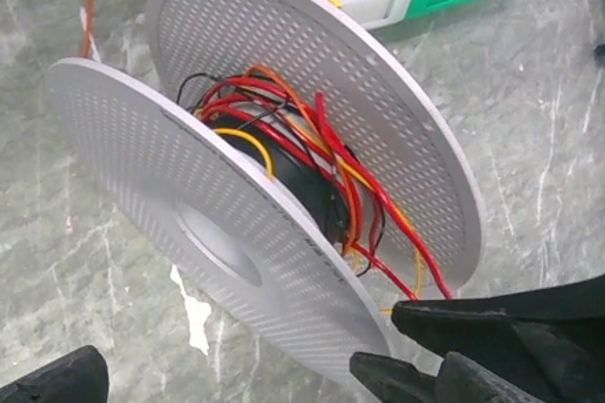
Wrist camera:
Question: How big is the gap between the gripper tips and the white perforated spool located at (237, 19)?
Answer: The fingertips are 15.0 centimetres from the white perforated spool located at (237, 19).

